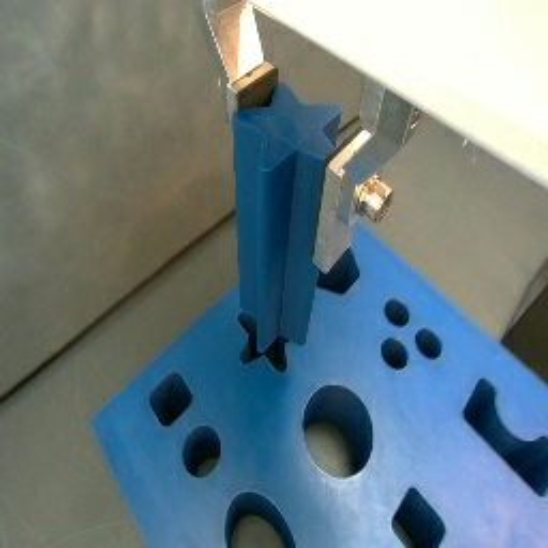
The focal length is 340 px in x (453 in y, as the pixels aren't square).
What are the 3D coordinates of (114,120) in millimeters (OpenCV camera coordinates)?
(-134, -102, 292)

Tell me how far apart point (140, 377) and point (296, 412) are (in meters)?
0.103

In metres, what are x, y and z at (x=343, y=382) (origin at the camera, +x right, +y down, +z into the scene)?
(0.050, 0.052, 0.220)

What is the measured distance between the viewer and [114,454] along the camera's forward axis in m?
0.195

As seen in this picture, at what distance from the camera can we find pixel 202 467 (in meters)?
0.236

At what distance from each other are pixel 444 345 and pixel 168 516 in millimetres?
196

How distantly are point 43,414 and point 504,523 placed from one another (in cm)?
31.2

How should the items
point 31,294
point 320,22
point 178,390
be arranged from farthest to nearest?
point 31,294, point 178,390, point 320,22

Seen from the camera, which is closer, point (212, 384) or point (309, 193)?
point (309, 193)

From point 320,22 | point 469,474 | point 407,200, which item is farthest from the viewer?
point 407,200

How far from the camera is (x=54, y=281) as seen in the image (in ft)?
0.896

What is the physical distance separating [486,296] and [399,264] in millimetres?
118

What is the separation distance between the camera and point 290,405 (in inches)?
8.32

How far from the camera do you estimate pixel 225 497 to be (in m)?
0.186

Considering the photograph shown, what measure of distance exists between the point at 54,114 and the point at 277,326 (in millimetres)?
235

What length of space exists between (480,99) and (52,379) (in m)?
0.311

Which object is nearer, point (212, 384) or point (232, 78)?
point (232, 78)

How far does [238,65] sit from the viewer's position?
0.413 ft

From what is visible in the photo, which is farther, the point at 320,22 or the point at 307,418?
the point at 307,418

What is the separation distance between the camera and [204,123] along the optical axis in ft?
1.098

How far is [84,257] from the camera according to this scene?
284 mm

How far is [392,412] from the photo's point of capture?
210 mm

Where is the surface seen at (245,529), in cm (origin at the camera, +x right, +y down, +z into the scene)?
(-1.5, 12.5, 21.8)
